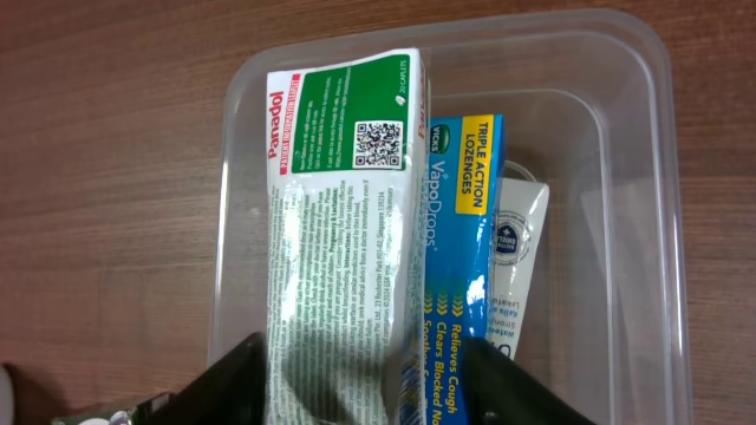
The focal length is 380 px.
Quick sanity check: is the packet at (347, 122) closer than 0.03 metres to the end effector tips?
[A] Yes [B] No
[B]
